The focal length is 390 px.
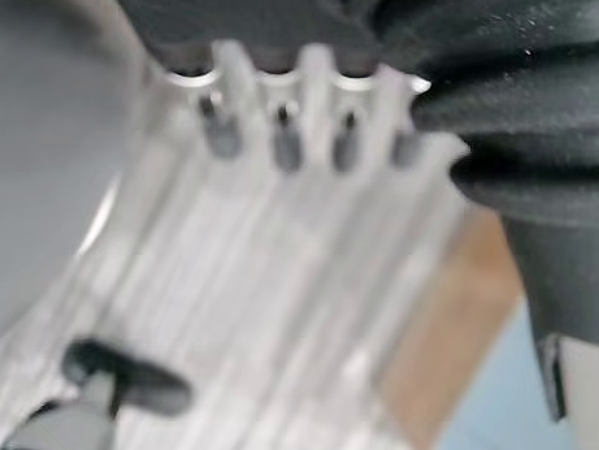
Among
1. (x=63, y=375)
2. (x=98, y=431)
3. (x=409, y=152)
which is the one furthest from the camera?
(x=63, y=375)

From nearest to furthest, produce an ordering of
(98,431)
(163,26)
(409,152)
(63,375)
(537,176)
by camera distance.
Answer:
(537,176) → (163,26) → (409,152) → (98,431) → (63,375)

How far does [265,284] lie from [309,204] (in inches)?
5.47

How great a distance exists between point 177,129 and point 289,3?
484 mm

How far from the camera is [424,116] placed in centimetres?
6.9

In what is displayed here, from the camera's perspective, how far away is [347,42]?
0.311 feet

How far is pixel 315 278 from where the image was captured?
0.61m

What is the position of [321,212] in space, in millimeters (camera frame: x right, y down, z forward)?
(34, -18, 594)

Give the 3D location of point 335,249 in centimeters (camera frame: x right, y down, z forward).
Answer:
(5.7, 3.8, 61.0)

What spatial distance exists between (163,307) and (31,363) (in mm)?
203

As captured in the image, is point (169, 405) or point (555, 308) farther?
point (169, 405)

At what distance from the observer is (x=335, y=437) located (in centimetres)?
67.9

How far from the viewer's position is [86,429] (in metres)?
0.38

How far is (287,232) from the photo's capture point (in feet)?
1.93

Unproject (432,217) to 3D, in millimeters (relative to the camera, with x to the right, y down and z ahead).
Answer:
(215, -11, 637)

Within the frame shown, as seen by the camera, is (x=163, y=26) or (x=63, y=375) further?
(x=63, y=375)

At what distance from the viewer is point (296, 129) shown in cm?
15.5

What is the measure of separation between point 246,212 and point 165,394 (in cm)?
30.5

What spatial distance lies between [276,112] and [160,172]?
17.10 inches

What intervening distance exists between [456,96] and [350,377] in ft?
2.19

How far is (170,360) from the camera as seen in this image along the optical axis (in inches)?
23.26

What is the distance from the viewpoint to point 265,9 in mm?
85

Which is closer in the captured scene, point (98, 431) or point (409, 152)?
point (409, 152)
